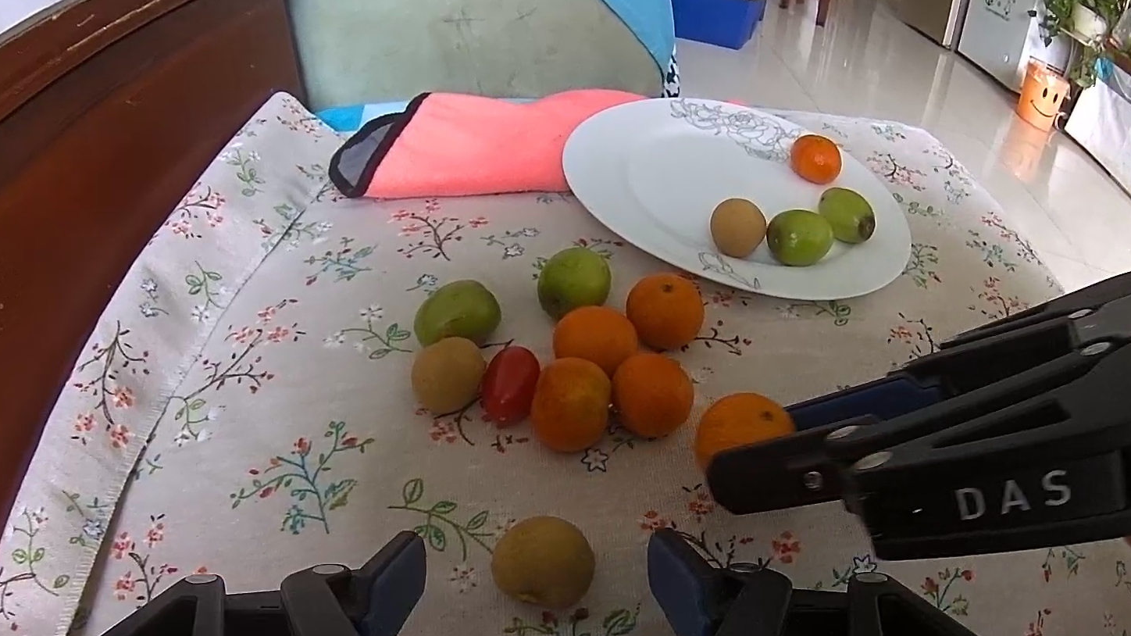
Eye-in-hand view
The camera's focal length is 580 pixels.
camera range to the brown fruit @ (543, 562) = 16.0 centimeters
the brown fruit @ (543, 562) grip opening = 3.0 centimeters
